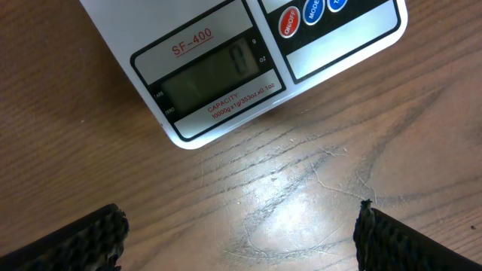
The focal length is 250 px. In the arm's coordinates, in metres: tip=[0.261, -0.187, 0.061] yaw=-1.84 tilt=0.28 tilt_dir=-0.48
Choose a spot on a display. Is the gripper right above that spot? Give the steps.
Display: pixel (201, 83)
Where the gripper would land: (234, 165)
Error right in the picture ≈ -0.019 m
Error up in the picture ≈ 0.055 m
Picture right, in the arm's axes = (cos(yaw), sin(yaw)) = (cos(-1.84), sin(-1.84)) = (-0.266, -0.964)
Picture up, in the arm's axes = (-sin(yaw), cos(yaw)) = (0.964, -0.266)
Move = error right × picture right + error up × picture up = -0.019 × (-0.266, -0.964) + 0.055 × (0.964, -0.266) = (0.058, 0.004) m
Goal = tip + move = (0.261, -0.187) + (0.058, 0.004) = (0.319, -0.183) m
Distance to move = √(0.058² + 0.004²) = 0.058 m
Lined up (within 0.02 m)? 0.058 ≥ 0.02, so no
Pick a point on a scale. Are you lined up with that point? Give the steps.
Scale: pixel (220, 57)
Where the gripper would land: (234, 165)
Error right in the picture ≈ -0.008 m
Error up in the picture ≈ 0.068 m
Picture right, in the arm's axes = (cos(yaw), sin(yaw)) = (cos(-1.84), sin(-1.84)) = (-0.266, -0.964)
Picture up, in the arm's axes = (-sin(yaw), cos(yaw)) = (0.964, -0.266)
Move = error right × picture right + error up × picture up = -0.008 × (-0.266, -0.964) + 0.068 × (0.964, -0.266) = (0.068, -0.010) m
Goal = tip + move = (0.261, -0.187) + (0.068, -0.010) = (0.329, -0.197) m
Distance to move = √(0.068² + (-0.010)²) = 0.069 m
Lined up (within 0.02 m)? 0.069 ≥ 0.02, so no
